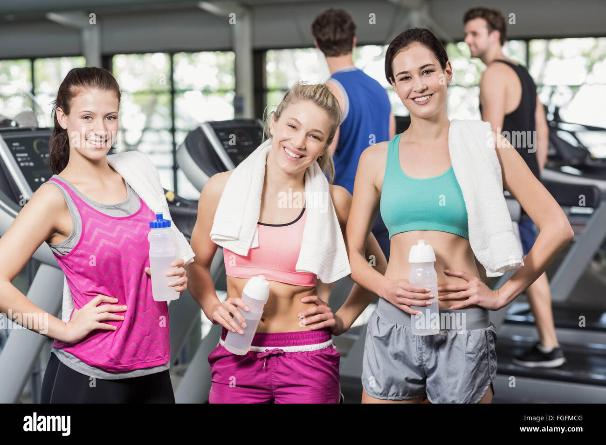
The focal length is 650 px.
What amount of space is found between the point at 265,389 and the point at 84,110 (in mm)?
695

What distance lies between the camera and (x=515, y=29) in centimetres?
927

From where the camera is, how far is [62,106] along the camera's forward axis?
135 centimetres

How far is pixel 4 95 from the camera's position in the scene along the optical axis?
2.53 m

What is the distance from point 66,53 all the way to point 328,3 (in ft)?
15.5

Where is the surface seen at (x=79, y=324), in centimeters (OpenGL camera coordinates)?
(-45, -21, -130)

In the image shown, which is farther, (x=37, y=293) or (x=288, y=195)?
(x=37, y=293)

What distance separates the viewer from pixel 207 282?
1514 millimetres

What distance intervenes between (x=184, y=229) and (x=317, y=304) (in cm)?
85

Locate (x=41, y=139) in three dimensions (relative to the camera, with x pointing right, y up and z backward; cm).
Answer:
(-83, 26, -205)

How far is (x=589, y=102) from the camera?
939 cm

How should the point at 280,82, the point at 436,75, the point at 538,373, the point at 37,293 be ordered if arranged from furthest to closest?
the point at 280,82 > the point at 538,373 > the point at 37,293 > the point at 436,75

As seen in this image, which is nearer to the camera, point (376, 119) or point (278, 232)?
point (278, 232)

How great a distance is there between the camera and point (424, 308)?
132cm

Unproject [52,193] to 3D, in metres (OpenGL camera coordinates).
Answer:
(-0.50, 0.06, -1.28)

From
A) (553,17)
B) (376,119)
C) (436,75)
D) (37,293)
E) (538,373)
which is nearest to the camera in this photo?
(436,75)

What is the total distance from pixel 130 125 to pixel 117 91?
1077 centimetres

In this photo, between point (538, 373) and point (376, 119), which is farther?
point (538, 373)

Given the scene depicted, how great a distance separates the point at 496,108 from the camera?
2.67m

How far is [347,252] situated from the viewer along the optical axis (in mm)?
1468

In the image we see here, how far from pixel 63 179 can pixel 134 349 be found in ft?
1.24

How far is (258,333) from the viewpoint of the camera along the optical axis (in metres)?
1.41

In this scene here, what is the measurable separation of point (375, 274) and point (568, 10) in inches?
356
